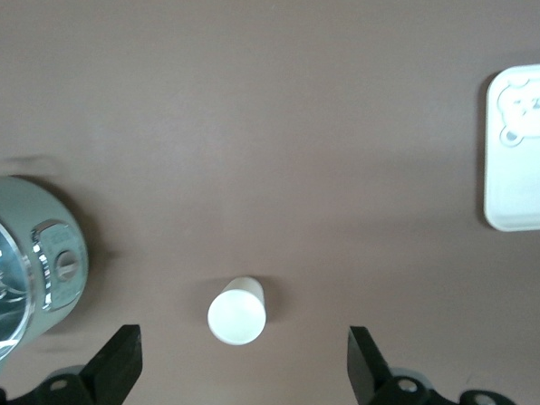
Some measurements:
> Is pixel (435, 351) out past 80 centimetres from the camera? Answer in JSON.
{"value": false}
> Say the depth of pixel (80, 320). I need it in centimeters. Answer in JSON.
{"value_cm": 56.7}
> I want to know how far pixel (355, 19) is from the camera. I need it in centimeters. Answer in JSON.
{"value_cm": 48.2}
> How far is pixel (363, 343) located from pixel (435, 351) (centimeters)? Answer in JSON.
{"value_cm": 49.8}
